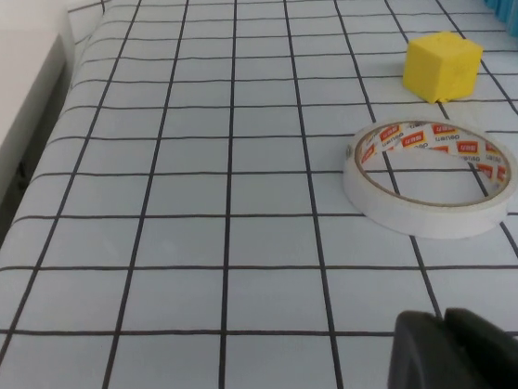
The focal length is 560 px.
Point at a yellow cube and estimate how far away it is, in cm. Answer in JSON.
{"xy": [442, 58], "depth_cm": 40.3}
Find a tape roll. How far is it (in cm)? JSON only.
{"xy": [401, 213], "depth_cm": 31.3}
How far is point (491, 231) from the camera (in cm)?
31.7
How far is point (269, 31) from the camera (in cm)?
55.0
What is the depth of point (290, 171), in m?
0.369
